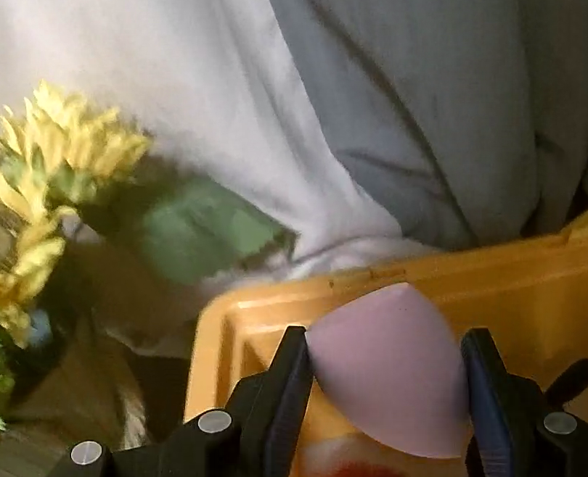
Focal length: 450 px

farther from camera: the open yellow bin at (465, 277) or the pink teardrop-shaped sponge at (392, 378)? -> The open yellow bin is farther.
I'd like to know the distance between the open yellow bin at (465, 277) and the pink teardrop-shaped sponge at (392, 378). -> Estimated: 13.4 cm.
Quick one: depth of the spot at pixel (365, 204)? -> I'd say 35.2 cm.
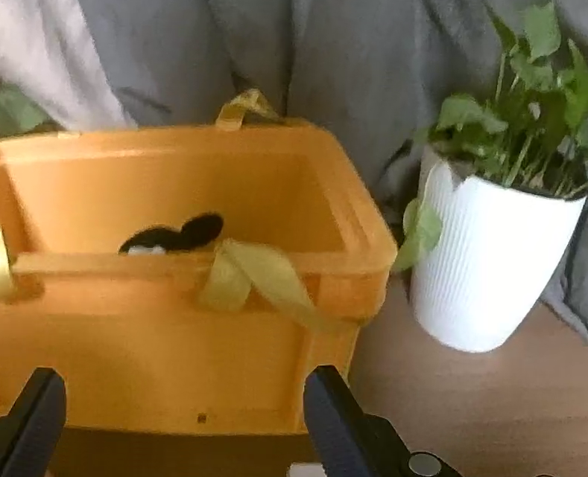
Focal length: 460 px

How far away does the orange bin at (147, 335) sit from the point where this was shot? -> I'd say 23.4 cm.
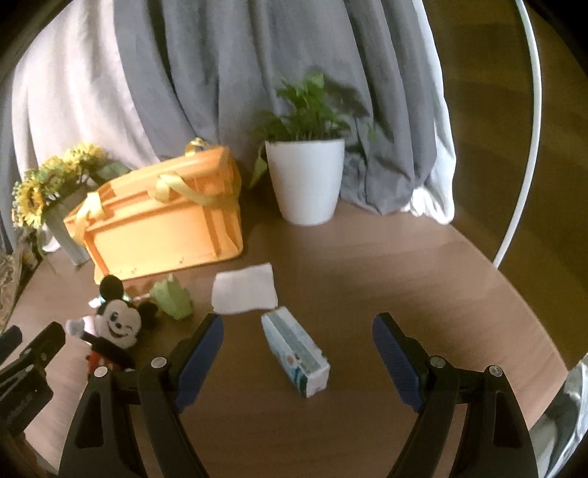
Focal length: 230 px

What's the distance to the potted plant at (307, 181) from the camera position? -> 34.8 cm, roughly.
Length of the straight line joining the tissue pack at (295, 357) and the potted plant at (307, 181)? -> About 27.1 cm apart.
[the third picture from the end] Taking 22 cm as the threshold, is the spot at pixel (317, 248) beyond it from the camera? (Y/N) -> Y
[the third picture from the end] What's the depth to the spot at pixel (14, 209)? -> Roughly 16.3 cm.
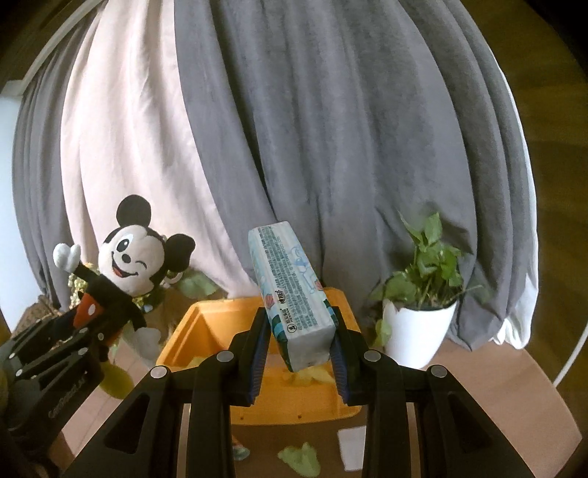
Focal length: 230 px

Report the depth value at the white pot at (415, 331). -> I'd estimate 30.7 cm.
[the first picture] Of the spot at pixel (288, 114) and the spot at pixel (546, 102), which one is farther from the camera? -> The spot at pixel (288, 114) is farther.
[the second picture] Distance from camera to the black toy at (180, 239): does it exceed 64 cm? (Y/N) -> N
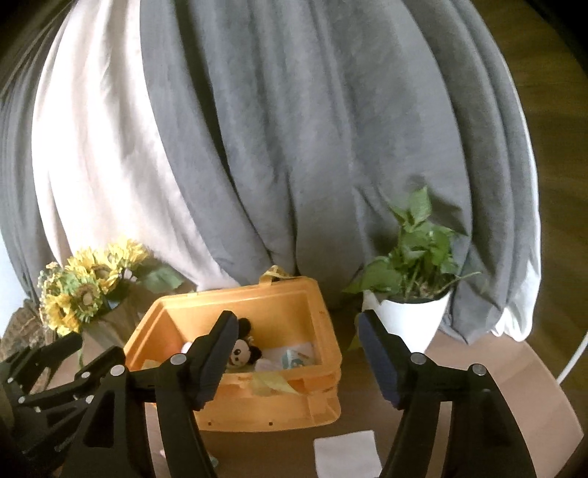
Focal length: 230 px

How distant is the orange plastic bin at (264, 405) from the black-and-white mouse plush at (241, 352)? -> About 11.4 cm, straight-line.
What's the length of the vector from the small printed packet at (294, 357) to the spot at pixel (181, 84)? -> approx 46.0 cm
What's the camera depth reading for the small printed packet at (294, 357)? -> Close to 31.1 cm.
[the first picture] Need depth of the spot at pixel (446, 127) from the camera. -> Roughly 25.1 cm from the viewpoint.
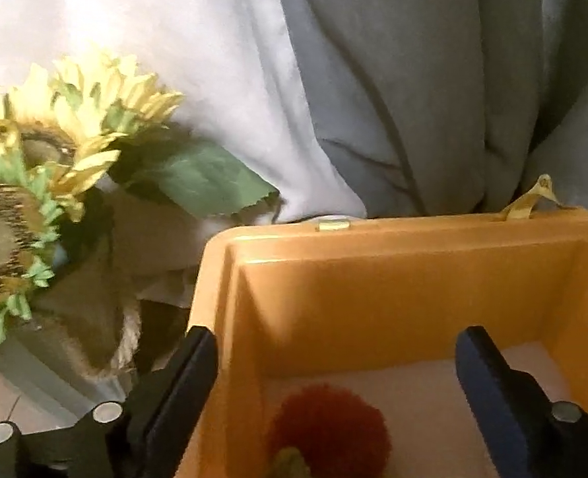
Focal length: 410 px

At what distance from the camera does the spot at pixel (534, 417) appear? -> The depth is 7.1 cm.
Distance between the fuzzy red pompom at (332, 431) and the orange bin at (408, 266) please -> Just about 11.5 cm.
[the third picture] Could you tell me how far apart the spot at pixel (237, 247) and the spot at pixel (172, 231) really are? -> Just about 10.0 cm.
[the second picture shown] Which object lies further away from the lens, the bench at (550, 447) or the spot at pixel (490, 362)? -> The spot at pixel (490, 362) is further.
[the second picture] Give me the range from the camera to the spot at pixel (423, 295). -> The depth is 37.2 cm.
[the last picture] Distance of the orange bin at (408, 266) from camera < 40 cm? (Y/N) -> Y
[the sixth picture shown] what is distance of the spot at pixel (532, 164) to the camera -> Somewhere near 31.4 cm.
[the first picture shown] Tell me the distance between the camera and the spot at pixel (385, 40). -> Close to 22.7 cm.
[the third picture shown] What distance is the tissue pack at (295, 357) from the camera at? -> Roughly 15.7 cm.
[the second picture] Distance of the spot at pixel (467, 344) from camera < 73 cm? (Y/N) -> Y
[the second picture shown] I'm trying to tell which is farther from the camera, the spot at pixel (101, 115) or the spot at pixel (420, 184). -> The spot at pixel (101, 115) is the farther one.
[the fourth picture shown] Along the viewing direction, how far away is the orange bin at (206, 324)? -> 40.7 cm or so.
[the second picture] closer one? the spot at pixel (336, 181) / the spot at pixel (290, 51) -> The spot at pixel (336, 181) is closer.
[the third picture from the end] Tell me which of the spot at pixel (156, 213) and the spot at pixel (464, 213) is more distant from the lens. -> Probably the spot at pixel (156, 213).
